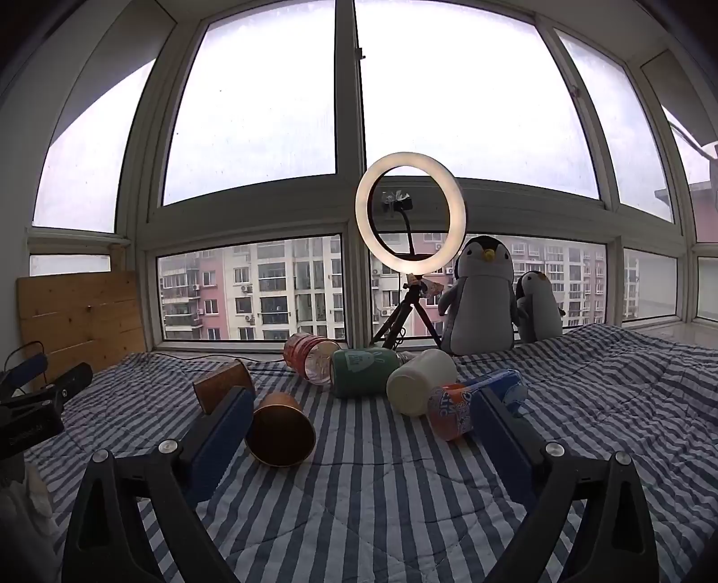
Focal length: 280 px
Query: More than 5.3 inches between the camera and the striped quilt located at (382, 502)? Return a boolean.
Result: true
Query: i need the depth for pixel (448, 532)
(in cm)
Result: Its depth is about 15.5 centimetres.
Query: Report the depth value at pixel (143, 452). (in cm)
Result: The camera is 23.0 centimetres from pixel (143, 452).
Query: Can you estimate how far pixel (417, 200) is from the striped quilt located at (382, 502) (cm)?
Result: approx 61.3 centimetres
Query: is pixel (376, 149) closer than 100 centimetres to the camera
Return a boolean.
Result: true
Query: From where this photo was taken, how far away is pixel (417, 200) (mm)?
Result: 616 millimetres from the camera.
